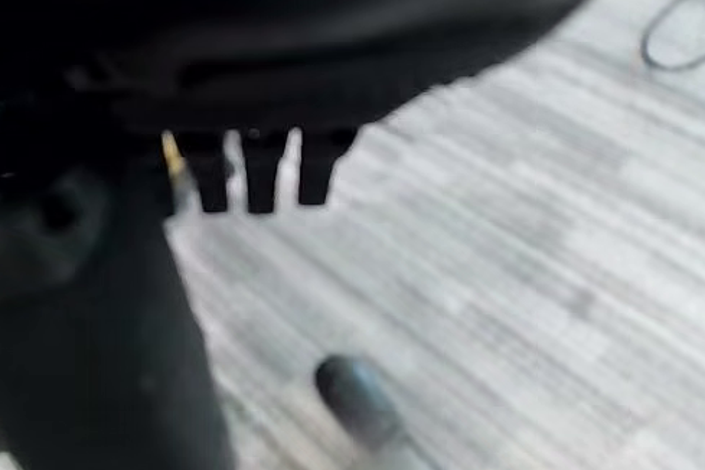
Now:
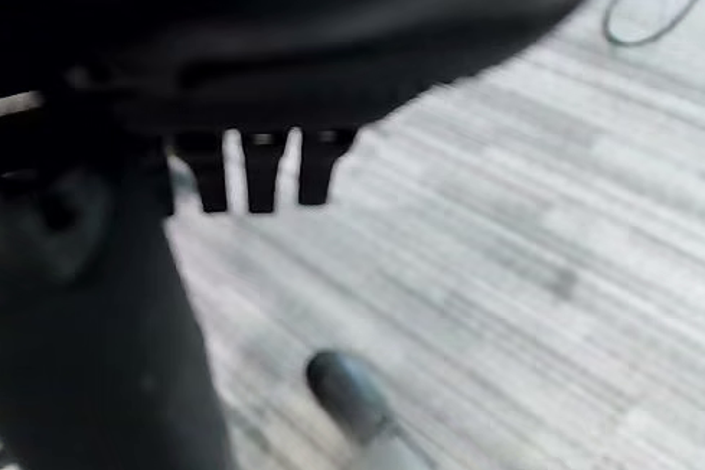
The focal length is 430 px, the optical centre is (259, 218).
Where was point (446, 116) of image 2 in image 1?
[476, 128]
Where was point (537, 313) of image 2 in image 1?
[553, 331]
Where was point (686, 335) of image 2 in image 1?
[698, 362]
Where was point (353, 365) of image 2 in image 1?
[365, 372]
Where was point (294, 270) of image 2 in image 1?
[311, 271]
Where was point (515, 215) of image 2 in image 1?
[538, 231]
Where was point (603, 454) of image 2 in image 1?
out of view
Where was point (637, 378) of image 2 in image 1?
[647, 401]
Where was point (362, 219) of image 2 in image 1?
[383, 225]
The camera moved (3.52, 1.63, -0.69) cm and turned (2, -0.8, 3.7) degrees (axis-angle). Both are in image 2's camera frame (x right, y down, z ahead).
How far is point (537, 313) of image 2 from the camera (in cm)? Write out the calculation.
In image 1: (553, 331)
Lens distortion: small
Corrected for the turn = (553, 331) rotated by (-2, 0.8, -3.7) degrees = (572, 329)
Parallax in x = 572 − 537 = 35 px
Pixels from centre = 572 − 259 = 313 px
Depth = (focal length × move right − pixels from centre × move ahead) ÷ parallax = (430 × 3.52 − 313 × (-0.69)) ÷ 35 = (1513.6 − (-215.97)) ÷ 35 = 1729.57 ÷ 35 = 49.4 cm
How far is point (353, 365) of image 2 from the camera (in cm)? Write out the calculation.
In image 1: (365, 372)
Lens distortion: small
Corrected for the turn = (365, 372) rotated by (-2, 0.8, -3.7) degrees = (383, 382)
Parallax in x = 383 − 353 = 30 px
Pixels from centre = 383 − 259 = 124 px
Depth = (focal length × move right − pixels from centre × move ahead) ÷ parallax = (430 × 3.52 − 124 × (-0.69)) ÷ 30 = (1513.6 − (-85.56)) ÷ 30 = 1599.16 ÷ 30 = 53.3 cm
